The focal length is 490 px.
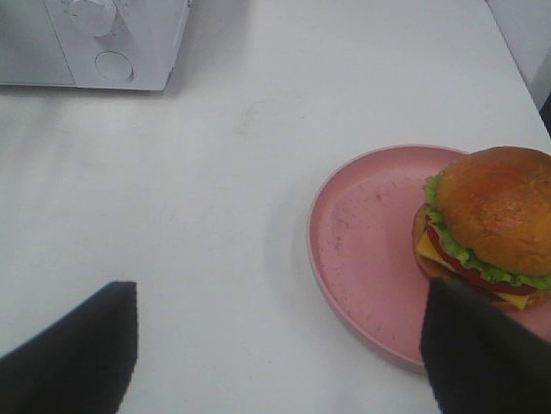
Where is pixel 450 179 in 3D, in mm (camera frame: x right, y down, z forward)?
(124, -20, 347)

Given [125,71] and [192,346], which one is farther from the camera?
[125,71]

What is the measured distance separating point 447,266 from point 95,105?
384 mm

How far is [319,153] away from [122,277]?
0.700 ft

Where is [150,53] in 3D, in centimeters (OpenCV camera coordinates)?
(-12.1, -14.9, 47.4)

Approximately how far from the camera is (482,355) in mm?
93

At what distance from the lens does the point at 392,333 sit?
357 millimetres

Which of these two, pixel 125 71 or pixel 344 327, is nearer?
pixel 344 327

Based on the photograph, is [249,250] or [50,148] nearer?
[249,250]

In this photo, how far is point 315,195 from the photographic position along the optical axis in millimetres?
443

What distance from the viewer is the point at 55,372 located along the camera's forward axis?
80mm

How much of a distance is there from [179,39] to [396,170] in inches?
11.46

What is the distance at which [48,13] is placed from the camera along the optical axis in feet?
1.457

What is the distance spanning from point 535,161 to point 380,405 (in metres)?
0.191

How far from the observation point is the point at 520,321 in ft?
1.181

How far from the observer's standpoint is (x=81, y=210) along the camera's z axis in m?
0.434

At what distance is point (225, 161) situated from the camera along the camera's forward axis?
47.0cm
